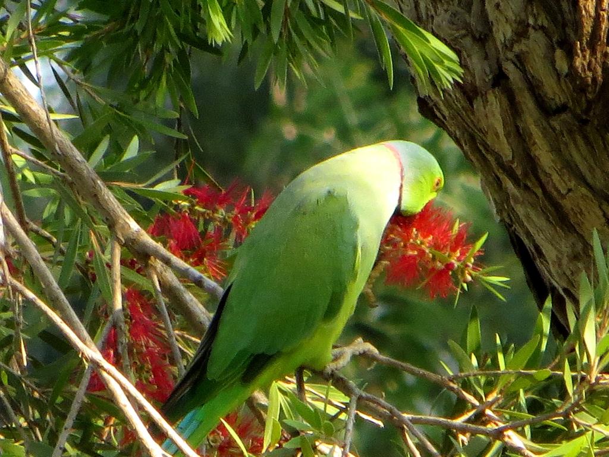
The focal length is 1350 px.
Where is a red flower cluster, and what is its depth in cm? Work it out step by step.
Location: (212, 225)
Edge pixels: (168, 247), (270, 195)
Apparent span = sqrt((270 - 168)**2 + (247 - 195)**2) = 114 px
Actual span ~ 7.9 cm
Depth = focal length * actual span / apparent span = 1350 * 7.9 / 114 = 93.6 cm
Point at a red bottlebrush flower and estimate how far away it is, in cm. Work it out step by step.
Location: (428, 251)
Edge pixels: (384, 235), (479, 269)
Apparent span = sqrt((479 - 384)**2 + (269 - 235)**2) = 101 px
Actual span ~ 6.9 cm
Depth = focal length * actual span / apparent span = 1350 * 6.9 / 101 = 92.2 cm
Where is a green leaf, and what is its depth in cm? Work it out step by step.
Location: (587, 318)
Edge pixels: (582, 272), (590, 362)
Apparent span = sqrt((590 - 582)**2 + (362 - 272)**2) = 90 px
Actual span ~ 4.9 cm
Depth = focal length * actual span / apparent span = 1350 * 4.9 / 90 = 73.5 cm
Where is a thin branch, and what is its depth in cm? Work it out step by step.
Location: (398, 415)
Edge pixels: (314, 372), (497, 437)
Apparent span = sqrt((497 - 314)**2 + (437 - 372)**2) = 194 px
Actual span ~ 10.6 cm
Depth = focal length * actual span / apparent span = 1350 * 10.6 / 194 = 73.8 cm
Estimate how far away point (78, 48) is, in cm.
94.0
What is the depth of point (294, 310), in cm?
91.2
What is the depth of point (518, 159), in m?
0.85
